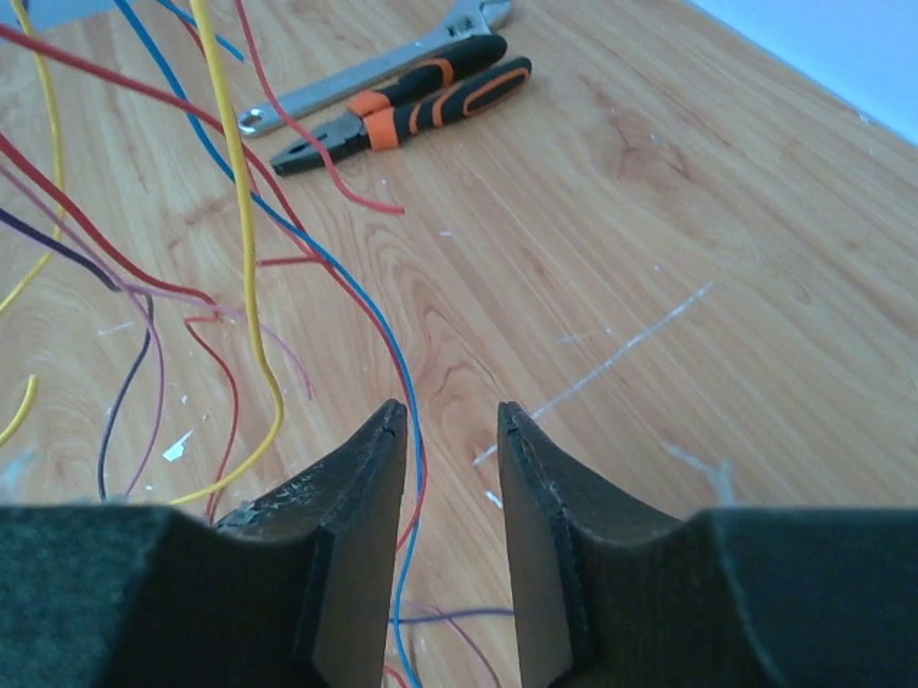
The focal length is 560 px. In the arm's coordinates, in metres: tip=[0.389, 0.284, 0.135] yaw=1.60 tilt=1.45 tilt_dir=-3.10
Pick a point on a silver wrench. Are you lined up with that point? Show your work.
Silver wrench: pixel (297, 101)
Going straight down, the gripper lands at: (452, 532)
Offset right in the picture ≈ -0.118 m
Offset up in the picture ≈ 0.313 m
Picture right, in the arm's axes = (cos(yaw), sin(yaw)) = (cos(1.60), sin(1.60)) = (-0.029, 1.000)
Picture up, in the arm's axes = (-sin(yaw), cos(yaw)) = (-1.000, -0.029)
Move = offset right · picture right + offset up · picture up = -0.118 · (-0.029, 1.000) + 0.313 · (-1.000, -0.029) = (-0.310, -0.127) m
Target = tip + move = (0.389, 0.284) + (-0.310, -0.127) = (0.079, 0.157) m
Length of the move = √((-0.310)² + (-0.127)²) = 0.335 m
Lined up (within 0.02 m)? 0.335 ≥ 0.02, so no
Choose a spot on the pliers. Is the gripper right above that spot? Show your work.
Pliers: pixel (383, 118)
Going straight down, the gripper lands at: (452, 532)
Offset right in the picture ≈ -0.047 m
Offset up in the picture ≈ 0.266 m
Picture right, in the arm's axes = (cos(yaw), sin(yaw)) = (cos(1.60), sin(1.60)) = (-0.029, 1.000)
Picture up, in the arm's axes = (-sin(yaw), cos(yaw)) = (-1.000, -0.029)
Move = offset right · picture right + offset up · picture up = -0.047 · (-0.029, 1.000) + 0.266 · (-1.000, -0.029) = (-0.265, -0.055) m
Target = tip + move = (0.389, 0.284) + (-0.265, -0.055) = (0.124, 0.229) m
Length of the move = √((-0.265)² + (-0.055)²) = 0.271 m
Lined up (within 0.02 m)? 0.271 ≥ 0.02, so no
